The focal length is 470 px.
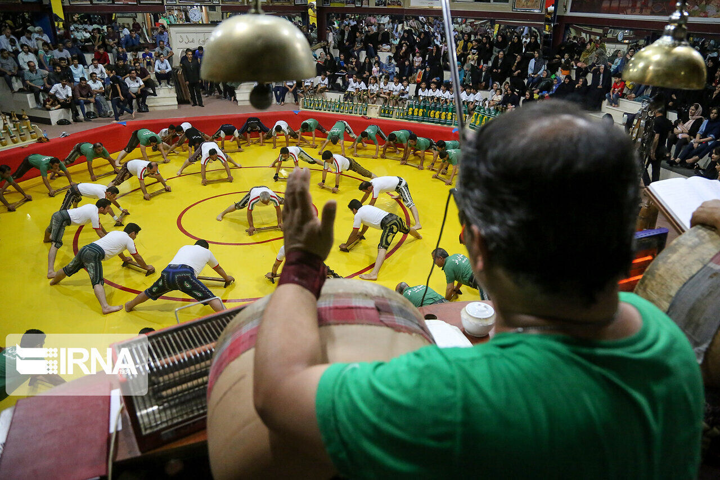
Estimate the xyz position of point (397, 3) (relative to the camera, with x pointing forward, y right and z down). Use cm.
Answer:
(2005, 159, -1008)

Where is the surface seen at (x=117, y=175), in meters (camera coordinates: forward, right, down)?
(9.53, -4.90, -1.30)

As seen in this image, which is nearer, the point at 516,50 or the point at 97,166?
the point at 97,166

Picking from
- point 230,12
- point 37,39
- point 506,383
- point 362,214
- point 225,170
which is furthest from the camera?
point 230,12

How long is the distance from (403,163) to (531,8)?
9884mm

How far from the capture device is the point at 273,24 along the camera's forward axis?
5.60 feet

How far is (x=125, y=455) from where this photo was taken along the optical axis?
1759mm

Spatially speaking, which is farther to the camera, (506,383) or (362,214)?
(362,214)

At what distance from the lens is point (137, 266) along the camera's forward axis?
22.9 feet

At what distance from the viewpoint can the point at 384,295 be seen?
1.53 m

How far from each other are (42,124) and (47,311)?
369 inches

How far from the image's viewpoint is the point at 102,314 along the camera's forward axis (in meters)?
5.93

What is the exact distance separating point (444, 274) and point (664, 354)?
6263 mm

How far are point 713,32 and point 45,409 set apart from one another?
16.2 meters

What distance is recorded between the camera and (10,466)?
5.41 feet

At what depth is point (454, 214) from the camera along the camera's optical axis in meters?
9.14

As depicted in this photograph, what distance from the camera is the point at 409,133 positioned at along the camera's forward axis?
11570 millimetres

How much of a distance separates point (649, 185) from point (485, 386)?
9.01 feet

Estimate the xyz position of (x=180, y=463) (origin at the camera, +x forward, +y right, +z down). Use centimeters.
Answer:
(177, -67, 84)

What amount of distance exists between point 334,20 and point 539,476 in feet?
78.3

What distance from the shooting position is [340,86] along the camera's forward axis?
58.0 feet

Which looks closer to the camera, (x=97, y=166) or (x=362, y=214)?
(x=362, y=214)

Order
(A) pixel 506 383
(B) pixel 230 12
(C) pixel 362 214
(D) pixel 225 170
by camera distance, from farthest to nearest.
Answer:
(B) pixel 230 12 > (D) pixel 225 170 > (C) pixel 362 214 > (A) pixel 506 383
